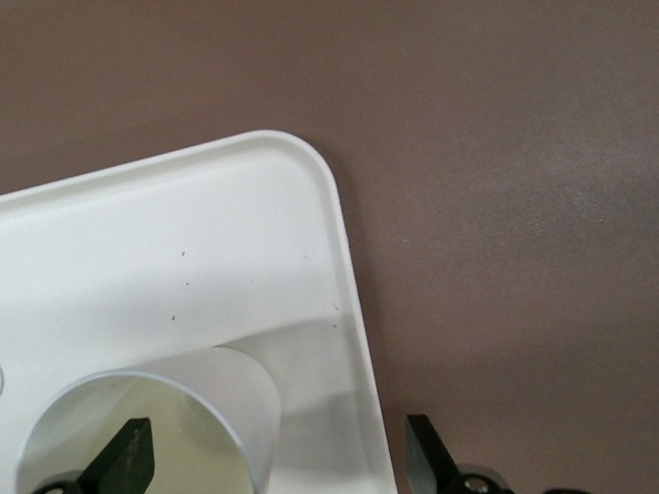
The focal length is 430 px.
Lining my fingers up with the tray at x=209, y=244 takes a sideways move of 3.5 centimeters left.
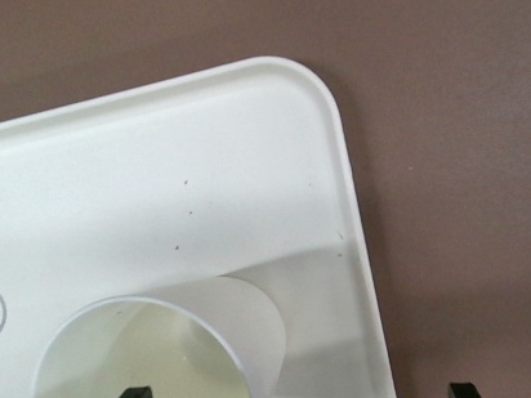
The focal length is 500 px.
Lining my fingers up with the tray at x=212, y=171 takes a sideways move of 4.5 centimeters left.
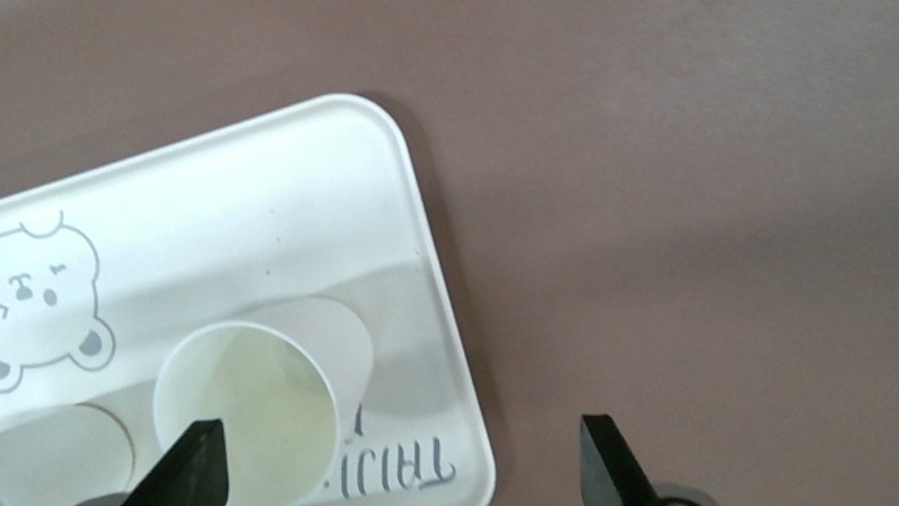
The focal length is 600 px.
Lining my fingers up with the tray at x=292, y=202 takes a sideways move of 6.3 centimeters left.
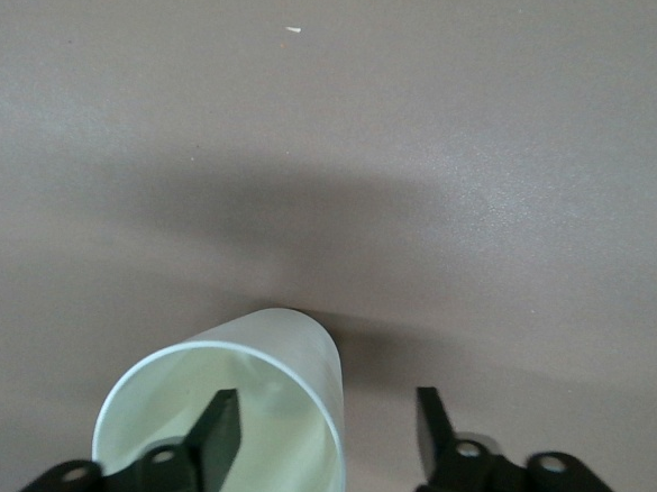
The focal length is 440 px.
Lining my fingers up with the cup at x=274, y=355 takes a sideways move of 1.3 centimeters left.
